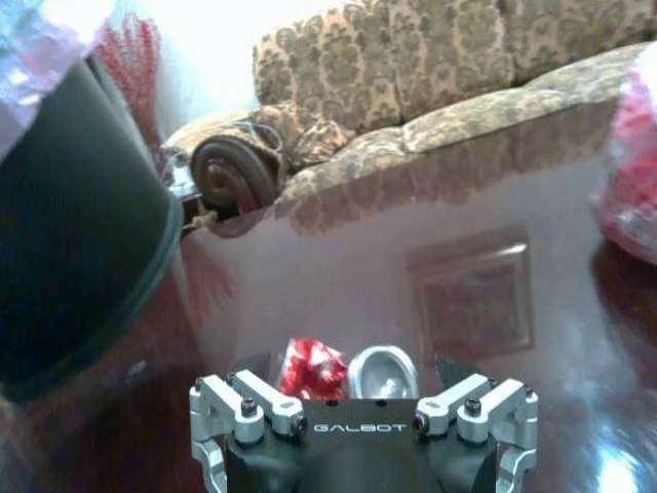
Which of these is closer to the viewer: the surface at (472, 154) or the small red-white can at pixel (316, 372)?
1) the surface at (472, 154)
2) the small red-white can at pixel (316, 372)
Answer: 2)
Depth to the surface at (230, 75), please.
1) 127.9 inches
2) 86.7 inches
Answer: 2)
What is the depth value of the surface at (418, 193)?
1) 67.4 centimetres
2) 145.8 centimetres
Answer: 1)
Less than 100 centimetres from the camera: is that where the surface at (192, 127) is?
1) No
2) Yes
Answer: 1)
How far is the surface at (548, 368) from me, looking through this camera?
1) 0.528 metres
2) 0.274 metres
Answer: 2)
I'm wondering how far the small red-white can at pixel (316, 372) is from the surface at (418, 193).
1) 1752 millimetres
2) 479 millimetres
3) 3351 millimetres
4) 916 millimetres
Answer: 2)
